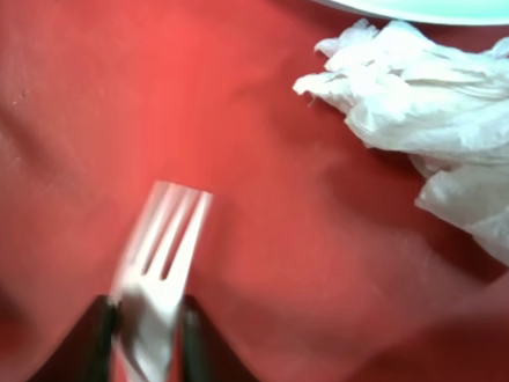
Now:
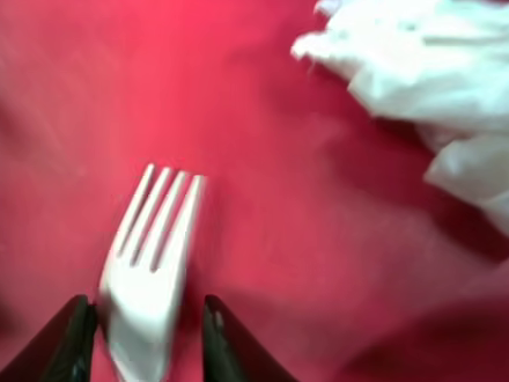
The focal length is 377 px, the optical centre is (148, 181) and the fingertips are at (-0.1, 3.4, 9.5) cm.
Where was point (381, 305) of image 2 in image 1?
[381, 319]
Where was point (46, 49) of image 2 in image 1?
[71, 82]
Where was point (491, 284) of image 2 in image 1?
[482, 302]
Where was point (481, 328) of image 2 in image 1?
[475, 343]
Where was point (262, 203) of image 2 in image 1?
[265, 220]
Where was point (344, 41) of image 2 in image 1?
[341, 80]
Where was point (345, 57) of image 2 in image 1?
[342, 94]
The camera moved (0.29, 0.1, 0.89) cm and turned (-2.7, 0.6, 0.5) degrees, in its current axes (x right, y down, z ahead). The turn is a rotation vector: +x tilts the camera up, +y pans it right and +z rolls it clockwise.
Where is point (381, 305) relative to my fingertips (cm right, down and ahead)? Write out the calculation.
Match in image 1: (381, 319)
Lens distortion: small, but there's too little parallax to triangulate reliably
Depth ~ 9.8 cm
Right of the camera = (x - centre x) * depth / focal length = (381 - 148) * 9.8 / 377 = 6.1 cm
Down from the camera = (y - centre y) * depth / focal length = (305 - 181) * 9.8 / 377 = 3.2 cm
Offset = (right, down, depth) - fingertips = (6.1, 3.2, 9.8) - (-0.1, 3.4, 9.5) = (6.2, -0.2, 0.3) cm
Between the fingers? no
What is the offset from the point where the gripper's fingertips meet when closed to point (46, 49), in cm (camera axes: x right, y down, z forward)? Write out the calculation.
Match in image 1: (71, 82)
Lens distortion: small
Without the rotation = (71, 82) rotated by (2.7, -0.6, -0.5) degrees = (65, 63)
Disparity in x = 65 - 46 = 19 px
Pixels from centre = 65 - 148 = -83 px
Depth = (focal length * move right - pixels from centre * move ahead) / disparity = (377 * 0.29 - (-83) * 0.89) / 19 = (109.33 - (-73.87)) / 19 = 183.2 / 19 = 9.6 cm
Right of the camera = (x - centre x) * depth / focal length = (46 - 148) * 9.6 / 377 = -2.6 cm
Down from the camera = (y - centre y) * depth / focal length = (49 - 181) * 9.6 / 377 = -3.4 cm
Offset = (right, down, depth) - fingertips = (-2.6, -3.4, 9.6) - (-0.1, 3.4, 9.5) = (-2.5, -6.8, 0.1) cm
Between the fingers? no
